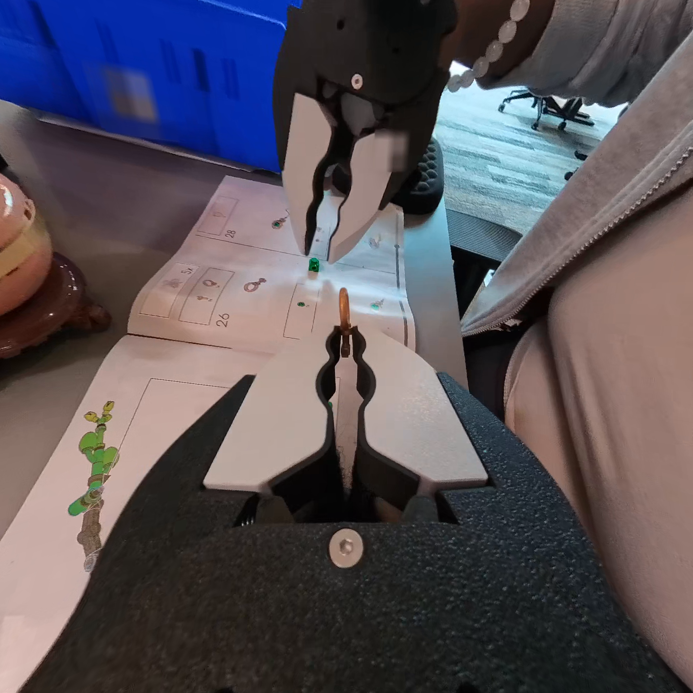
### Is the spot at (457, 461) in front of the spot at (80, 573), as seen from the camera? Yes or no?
yes

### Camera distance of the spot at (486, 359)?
27.0 centimeters

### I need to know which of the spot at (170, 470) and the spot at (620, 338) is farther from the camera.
the spot at (620, 338)

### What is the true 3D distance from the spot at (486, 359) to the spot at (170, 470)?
26.6 centimeters

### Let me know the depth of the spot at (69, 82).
24.2 centimeters

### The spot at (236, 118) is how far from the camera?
25.1 centimeters

